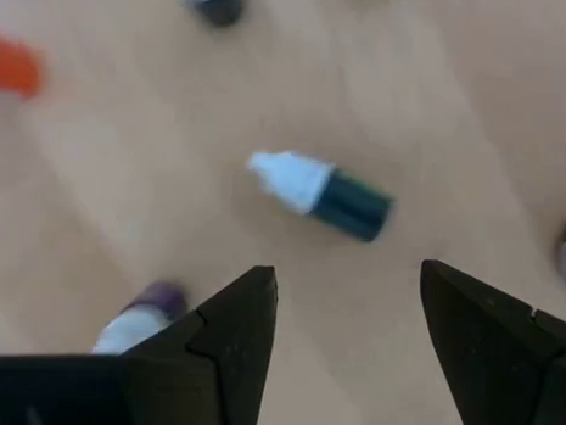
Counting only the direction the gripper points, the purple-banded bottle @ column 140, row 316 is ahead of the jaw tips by 1.0 cm.
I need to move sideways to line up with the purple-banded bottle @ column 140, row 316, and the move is 6.7 cm left.
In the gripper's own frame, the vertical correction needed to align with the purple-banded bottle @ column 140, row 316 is 2.1 cm down.
